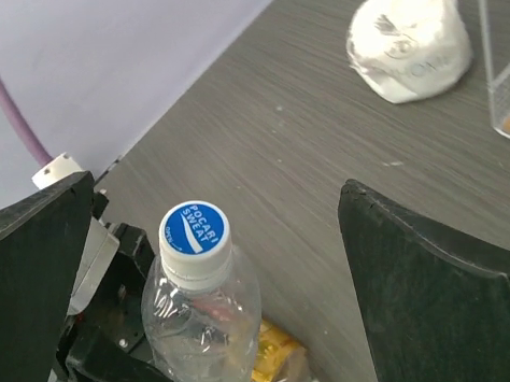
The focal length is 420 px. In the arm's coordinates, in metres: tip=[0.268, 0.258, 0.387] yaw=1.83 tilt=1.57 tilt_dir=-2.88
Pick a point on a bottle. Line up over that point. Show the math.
Bottle: pixel (201, 308)
Spot straight below the gripper: (418, 370)
Gap right in the picture ≈ -0.041 m
Gap up in the picture ≈ -0.020 m, after correcting for the viewing angle (in raw pixels, the point is above the landing spot)
Picture right, in the arm's axes = (cos(yaw), sin(yaw)) = (cos(1.83), sin(1.83)) = (-0.256, 0.967)
Picture up, in the arm's axes = (-sin(yaw), cos(yaw)) = (-0.967, -0.256)
Move = gap right · picture right + gap up · picture up = -0.041 · (-0.256, 0.967) + (-0.020) · (-0.967, -0.256) = (0.030, -0.035) m
New position = tip + move = (0.268, 0.258) + (0.030, -0.035) = (0.298, 0.223) m
Distance to move = √(0.030² + (-0.035)²) = 0.046 m
Already lined up (within 0.02 m)? 0.046 ≥ 0.02, so no
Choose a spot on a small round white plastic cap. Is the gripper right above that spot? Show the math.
Small round white plastic cap: pixel (194, 229)
Spot straight below the gripper: (418, 370)
Gap right in the picture ≈ -0.023 m
Gap up in the picture ≈ -0.001 m
Picture right, in the arm's axes = (cos(yaw), sin(yaw)) = (cos(1.83), sin(1.83)) = (-0.256, 0.967)
Picture up, in the arm's axes = (-sin(yaw), cos(yaw)) = (-0.967, -0.256)
Move = gap right · picture right + gap up · picture up = -0.023 · (-0.256, 0.967) + (-0.001) · (-0.967, -0.256) = (0.007, -0.022) m
New position = tip + move = (0.268, 0.258) + (0.007, -0.022) = (0.275, 0.236) m
Distance to move = √(0.007² + (-0.022)²) = 0.023 m
Lined up (within 0.02 m)? 0.023 ≥ 0.02, so no
